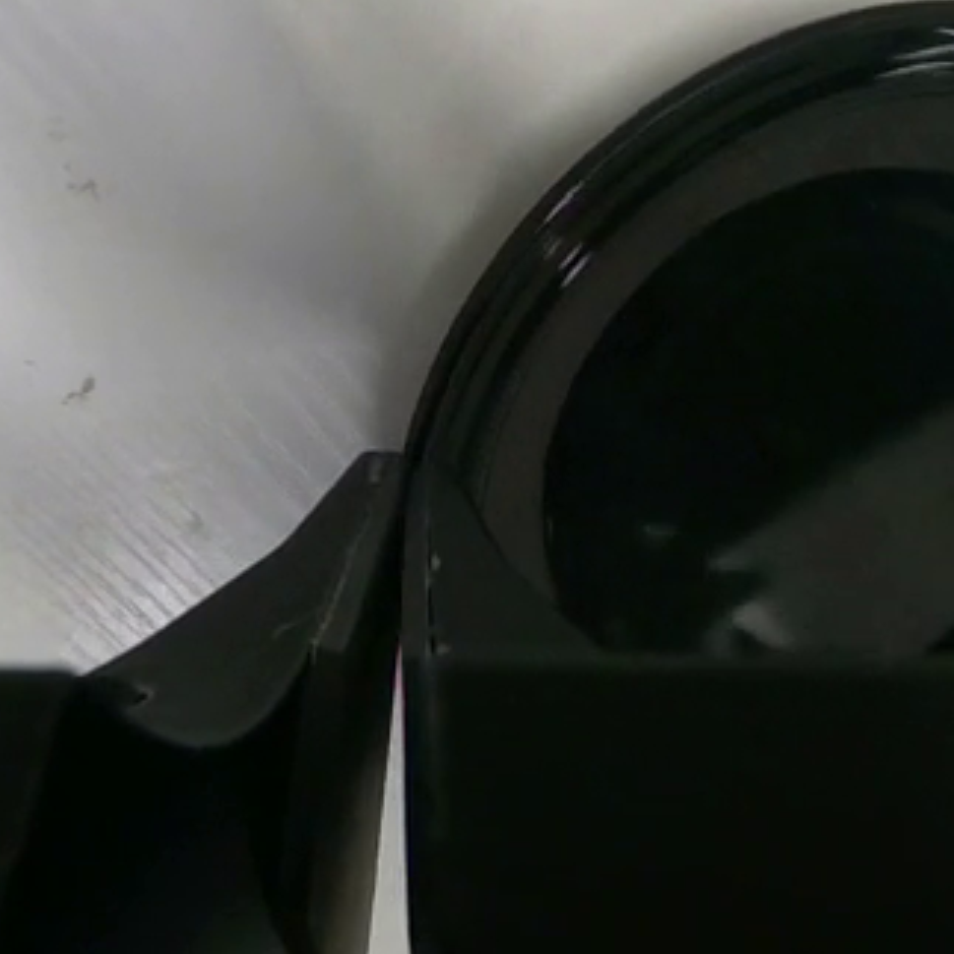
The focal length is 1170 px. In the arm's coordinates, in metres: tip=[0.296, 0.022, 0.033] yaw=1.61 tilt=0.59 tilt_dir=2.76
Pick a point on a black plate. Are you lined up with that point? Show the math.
Black plate: at (884, 347)
Going straight down, the gripper lands at: (365, 417)
Gap right in the picture: about 0.072 m
Gap up in the picture: about 0.011 m
Picture right, in the arm's axes = (cos(yaw), sin(yaw)) = (cos(1.61), sin(1.61)) = (-0.039, 0.999)
Picture up, in the arm's axes = (-sin(yaw), cos(yaw)) = (-0.999, -0.039)
Move = gap right * picture right + gap up * picture up = 0.072 * (-0.039, 0.999) + 0.011 * (-0.999, -0.039) = (-0.014, 0.071) m
Goal = tip + move = (0.296, 0.022) + (-0.014, 0.071) = (0.282, 0.093) m
Distance to move = sqrt((-0.014)^2 + 0.071^2) = 0.072 m
Lined up (within 0.02 m)? 0.072 >= 0.02, so no
